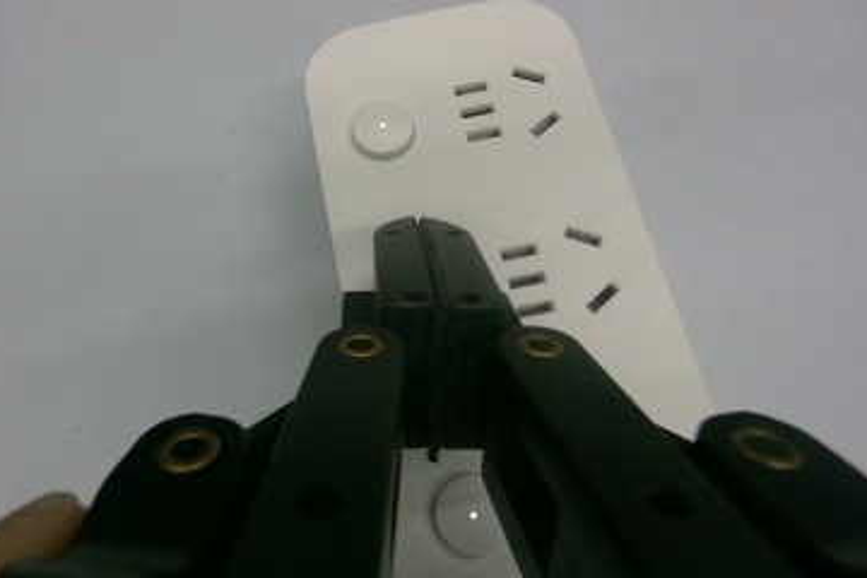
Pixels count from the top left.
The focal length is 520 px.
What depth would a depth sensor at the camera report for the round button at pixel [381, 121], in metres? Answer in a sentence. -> The round button at pixel [381, 121] is at a depth of 0.121 m.
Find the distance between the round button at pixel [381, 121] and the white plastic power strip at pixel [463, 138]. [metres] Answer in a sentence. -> A string stretched from the round button at pixel [381, 121] to the white plastic power strip at pixel [463, 138] would measure 0.019 m.
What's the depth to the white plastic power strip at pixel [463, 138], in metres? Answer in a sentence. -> The camera is separated from the white plastic power strip at pixel [463, 138] by 0.121 m.
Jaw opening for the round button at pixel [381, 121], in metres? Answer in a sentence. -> A gripper closing on the round button at pixel [381, 121] needs an opening of about 0.014 m.
